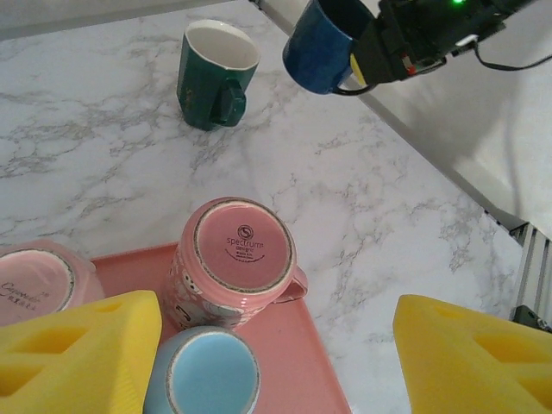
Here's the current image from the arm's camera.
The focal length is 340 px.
Input: From the gripper's fingertips, which is farther away: the pink mug near 237,263 or the dark blue mug near 318,47?
Output: the dark blue mug
Input: which way does the dark blue mug near 318,47 need to move to get to the light blue mug near 211,375? left or right?
Output: left
Input: If the robot picked up the dark blue mug near 318,47, would it need to carry it left or right to reach the teal mug near 208,78?
Output: left
Input: Answer farther or closer: relative to the camera, which way must the teal mug near 208,78 move to reach the pink mug near 237,263?
Output: closer
Input: If someone dragged the teal mug near 208,78 to the light blue mug near 211,375, would that drag bring the object closer to the camera or farther from it?
Output: closer
Input: In the wrist camera image, which vertical direction is the dark blue mug near 318,47 from the light blue mug near 211,375? Reply with down or up.
Output: up
